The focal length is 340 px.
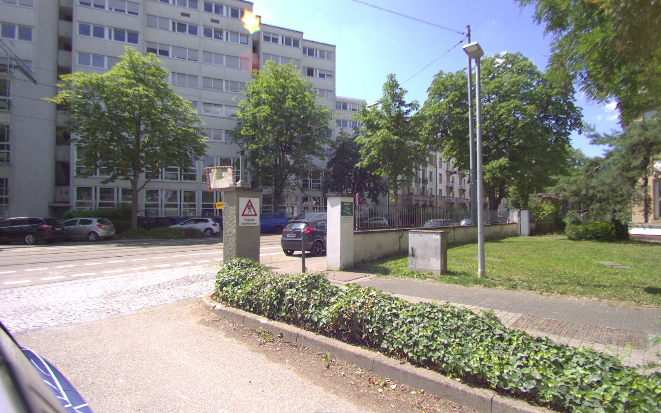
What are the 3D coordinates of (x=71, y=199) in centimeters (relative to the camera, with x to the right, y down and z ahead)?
(-2324, -55, 3144)

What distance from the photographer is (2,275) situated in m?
9.14

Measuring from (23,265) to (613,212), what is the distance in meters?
22.7

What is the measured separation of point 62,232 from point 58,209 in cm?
1442

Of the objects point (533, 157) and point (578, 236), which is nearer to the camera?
point (578, 236)

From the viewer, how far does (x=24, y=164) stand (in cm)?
2581

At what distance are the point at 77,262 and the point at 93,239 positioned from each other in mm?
11107

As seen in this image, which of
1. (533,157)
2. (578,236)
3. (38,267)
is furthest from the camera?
(533,157)

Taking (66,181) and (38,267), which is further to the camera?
(66,181)

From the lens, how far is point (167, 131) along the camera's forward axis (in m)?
21.9

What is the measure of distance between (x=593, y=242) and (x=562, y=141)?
18.2 m

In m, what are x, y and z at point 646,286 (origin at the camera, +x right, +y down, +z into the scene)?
(5.47, 1.35, 5.86)

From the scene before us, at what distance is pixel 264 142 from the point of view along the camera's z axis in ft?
96.7

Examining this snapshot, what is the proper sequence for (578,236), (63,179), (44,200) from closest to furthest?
(578,236)
(44,200)
(63,179)

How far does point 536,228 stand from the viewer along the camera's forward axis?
2671 centimetres

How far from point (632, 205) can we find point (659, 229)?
5.77 meters

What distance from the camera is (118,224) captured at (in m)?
27.2

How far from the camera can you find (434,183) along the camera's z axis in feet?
245

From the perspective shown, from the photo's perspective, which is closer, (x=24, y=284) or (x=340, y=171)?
(x=24, y=284)

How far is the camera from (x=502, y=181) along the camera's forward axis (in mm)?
26649

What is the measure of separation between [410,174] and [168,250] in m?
13.0

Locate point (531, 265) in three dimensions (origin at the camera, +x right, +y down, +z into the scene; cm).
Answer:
(510, 144, 850)

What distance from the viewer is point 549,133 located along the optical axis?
2932cm
